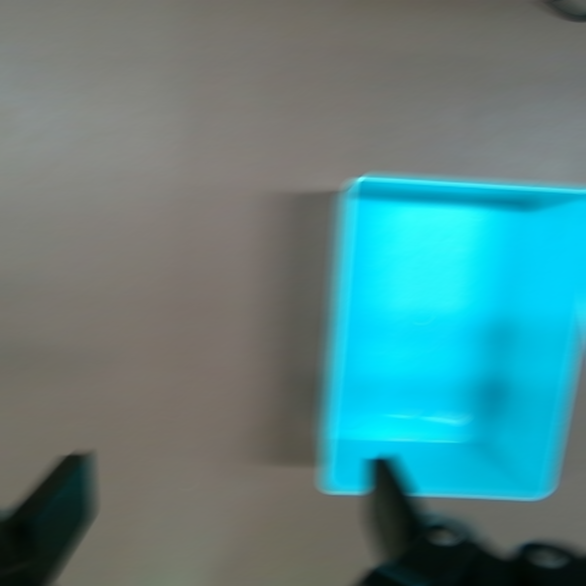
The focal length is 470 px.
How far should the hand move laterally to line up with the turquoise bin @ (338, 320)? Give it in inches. 3.3 inches to the right
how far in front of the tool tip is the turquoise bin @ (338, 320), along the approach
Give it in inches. Around 11.5 inches
